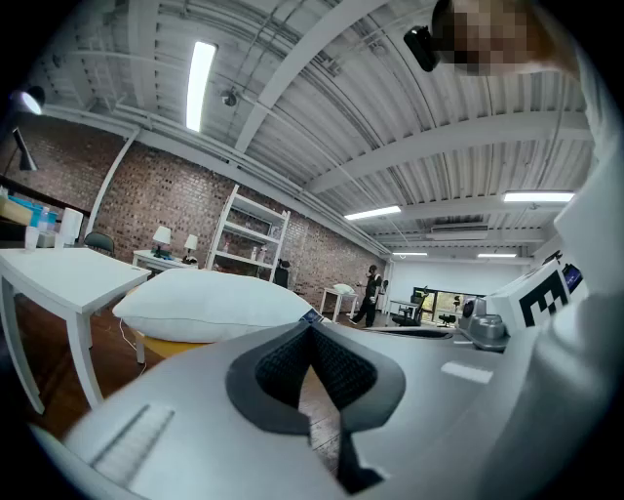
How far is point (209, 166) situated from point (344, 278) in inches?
173.89

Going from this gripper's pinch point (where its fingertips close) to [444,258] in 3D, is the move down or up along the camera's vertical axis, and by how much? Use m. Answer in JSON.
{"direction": "down", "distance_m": 0.254}

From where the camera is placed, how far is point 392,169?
213.8 cm

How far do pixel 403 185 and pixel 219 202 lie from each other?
3404 millimetres

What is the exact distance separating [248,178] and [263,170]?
1.354 ft

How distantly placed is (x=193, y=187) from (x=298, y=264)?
102.73 inches

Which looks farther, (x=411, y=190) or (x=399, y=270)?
(x=399, y=270)

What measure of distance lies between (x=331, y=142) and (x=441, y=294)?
256.56 inches

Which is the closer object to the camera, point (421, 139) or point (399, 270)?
point (421, 139)

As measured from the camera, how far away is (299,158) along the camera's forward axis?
8.079ft

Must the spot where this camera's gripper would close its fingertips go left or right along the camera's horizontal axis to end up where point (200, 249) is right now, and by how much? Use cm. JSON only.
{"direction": "left", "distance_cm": 185.1}

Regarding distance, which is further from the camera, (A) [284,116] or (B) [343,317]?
(B) [343,317]

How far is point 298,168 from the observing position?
2.75 m

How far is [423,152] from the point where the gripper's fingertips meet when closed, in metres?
2.24

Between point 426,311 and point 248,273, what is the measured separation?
6.38 metres

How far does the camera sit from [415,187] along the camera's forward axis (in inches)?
92.48

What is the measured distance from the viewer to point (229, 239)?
7.969ft

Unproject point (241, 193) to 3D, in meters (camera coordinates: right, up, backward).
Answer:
(-1.335, 1.070, -2.558)

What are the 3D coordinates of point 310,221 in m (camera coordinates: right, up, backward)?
(-0.021, 0.718, -3.633)

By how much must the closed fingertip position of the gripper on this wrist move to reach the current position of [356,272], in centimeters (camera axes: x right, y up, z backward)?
(152.4, -73.2, -475.7)

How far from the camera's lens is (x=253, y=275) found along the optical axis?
2676mm

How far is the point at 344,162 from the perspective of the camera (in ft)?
7.64

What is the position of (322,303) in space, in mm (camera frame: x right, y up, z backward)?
(289, -1419, -3783)

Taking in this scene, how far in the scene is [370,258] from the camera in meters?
5.53

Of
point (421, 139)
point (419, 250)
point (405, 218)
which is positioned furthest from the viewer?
point (419, 250)

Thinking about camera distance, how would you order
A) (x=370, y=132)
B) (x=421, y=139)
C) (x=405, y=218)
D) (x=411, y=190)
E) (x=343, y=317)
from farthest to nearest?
(x=343, y=317), (x=405, y=218), (x=411, y=190), (x=370, y=132), (x=421, y=139)

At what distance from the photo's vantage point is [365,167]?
2.01 m
